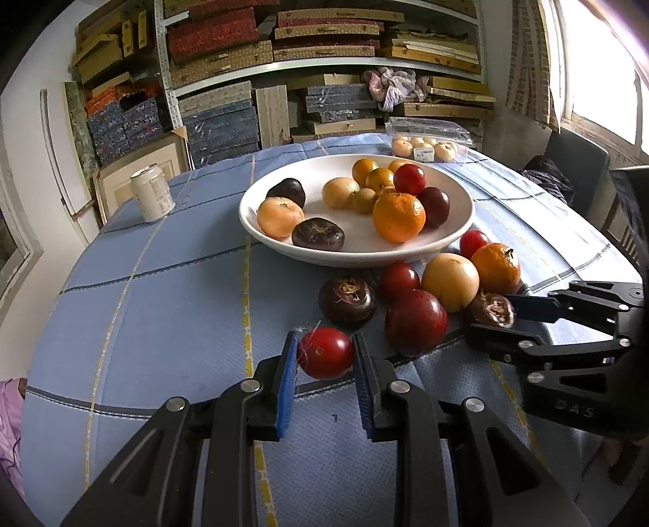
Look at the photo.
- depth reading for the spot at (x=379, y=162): 0.343 m
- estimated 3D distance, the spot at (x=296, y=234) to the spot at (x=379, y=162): 0.223 m
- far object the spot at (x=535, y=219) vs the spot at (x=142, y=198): the spot at (x=142, y=198)
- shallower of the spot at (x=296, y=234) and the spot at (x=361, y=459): the spot at (x=361, y=459)
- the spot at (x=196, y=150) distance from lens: 1.097 m
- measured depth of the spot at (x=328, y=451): 0.112 m
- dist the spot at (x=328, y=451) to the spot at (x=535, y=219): 0.381 m
